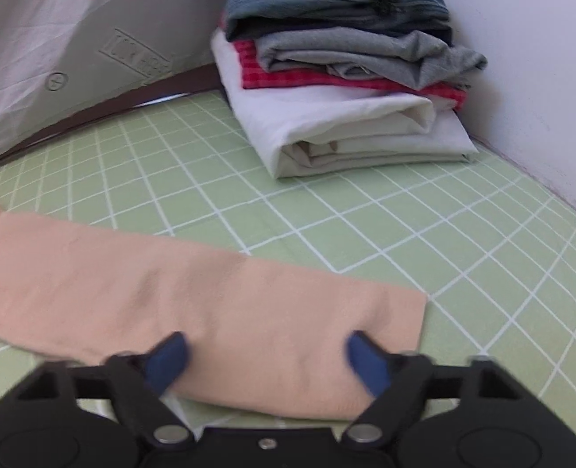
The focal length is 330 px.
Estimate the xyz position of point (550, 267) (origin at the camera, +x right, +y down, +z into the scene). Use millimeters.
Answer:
(217, 22, 206)

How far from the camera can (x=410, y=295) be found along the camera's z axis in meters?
0.180

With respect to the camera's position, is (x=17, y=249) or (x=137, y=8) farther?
(x=137, y=8)

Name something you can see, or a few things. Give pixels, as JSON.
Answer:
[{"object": "white wall", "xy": [551, 61]}]

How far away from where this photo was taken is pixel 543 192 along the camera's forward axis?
301 mm

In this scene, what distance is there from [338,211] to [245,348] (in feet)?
0.430

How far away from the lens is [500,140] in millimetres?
363

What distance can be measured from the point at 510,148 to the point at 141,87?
52.9 cm

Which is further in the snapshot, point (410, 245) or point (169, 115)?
point (169, 115)

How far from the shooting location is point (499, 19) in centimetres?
28.5

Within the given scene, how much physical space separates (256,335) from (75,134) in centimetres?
42.2

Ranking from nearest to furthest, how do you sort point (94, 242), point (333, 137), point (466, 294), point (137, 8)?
point (466, 294)
point (94, 242)
point (333, 137)
point (137, 8)

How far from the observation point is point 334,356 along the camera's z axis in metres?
0.152

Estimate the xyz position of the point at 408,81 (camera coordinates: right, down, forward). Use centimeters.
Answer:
(11.4, -14.4, 27.3)

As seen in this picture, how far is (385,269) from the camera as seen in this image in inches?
7.89

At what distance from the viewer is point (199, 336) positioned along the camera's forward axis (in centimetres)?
15.7

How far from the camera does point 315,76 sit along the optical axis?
0.900 ft

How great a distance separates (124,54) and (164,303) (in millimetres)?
376
